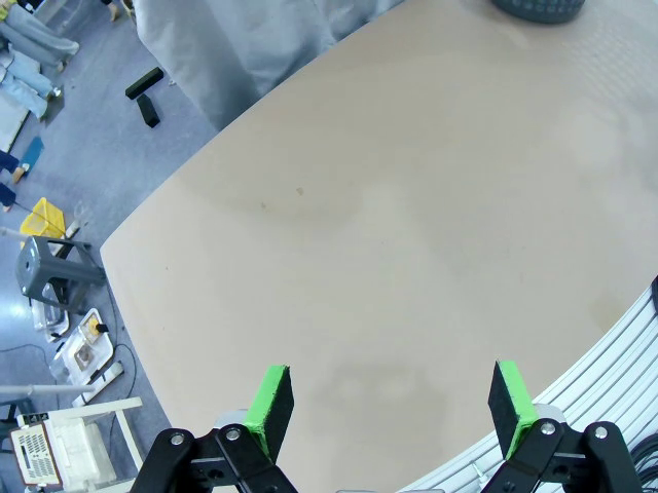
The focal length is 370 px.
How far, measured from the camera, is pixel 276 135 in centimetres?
54.8

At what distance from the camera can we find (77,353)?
1650 mm

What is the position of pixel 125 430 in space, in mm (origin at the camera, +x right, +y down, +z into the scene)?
(-948, 845, 1425)

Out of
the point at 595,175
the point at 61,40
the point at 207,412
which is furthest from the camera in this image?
the point at 61,40

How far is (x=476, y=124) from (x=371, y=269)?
246 mm

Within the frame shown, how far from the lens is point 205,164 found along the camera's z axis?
57.7 cm

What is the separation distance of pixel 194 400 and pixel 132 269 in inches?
9.84

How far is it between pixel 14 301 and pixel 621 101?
3.27m

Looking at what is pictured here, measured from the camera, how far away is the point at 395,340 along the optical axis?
0.44 meters

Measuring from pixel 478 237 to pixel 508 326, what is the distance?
0.11m

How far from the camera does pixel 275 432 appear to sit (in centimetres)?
10.7

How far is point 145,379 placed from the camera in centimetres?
154.2

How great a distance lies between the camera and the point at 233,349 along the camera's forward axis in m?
0.50

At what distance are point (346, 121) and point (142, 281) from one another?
0.42m

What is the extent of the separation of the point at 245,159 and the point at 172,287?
0.755ft

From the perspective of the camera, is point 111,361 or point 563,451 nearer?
point 563,451

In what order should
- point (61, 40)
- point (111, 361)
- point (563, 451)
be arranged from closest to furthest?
point (563, 451)
point (111, 361)
point (61, 40)

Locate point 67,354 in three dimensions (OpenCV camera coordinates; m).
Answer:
(-1.464, 0.583, 1.673)

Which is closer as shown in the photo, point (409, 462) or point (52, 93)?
point (409, 462)

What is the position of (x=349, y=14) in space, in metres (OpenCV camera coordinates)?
(0.035, -0.391, 0.528)

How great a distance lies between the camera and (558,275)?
1.293ft

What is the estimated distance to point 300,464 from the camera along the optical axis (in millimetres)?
438

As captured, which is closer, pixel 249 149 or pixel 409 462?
pixel 409 462
